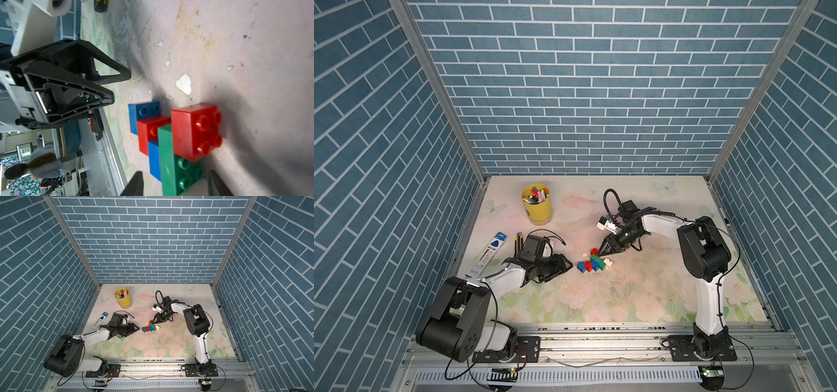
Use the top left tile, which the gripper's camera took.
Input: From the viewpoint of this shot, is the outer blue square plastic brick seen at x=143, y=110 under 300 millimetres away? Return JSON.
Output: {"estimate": true}
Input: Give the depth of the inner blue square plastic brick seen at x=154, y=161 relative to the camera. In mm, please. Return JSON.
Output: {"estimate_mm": 131}
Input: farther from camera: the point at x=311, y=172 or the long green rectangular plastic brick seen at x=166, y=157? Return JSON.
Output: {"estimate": "long green rectangular plastic brick seen at x=166, y=157"}
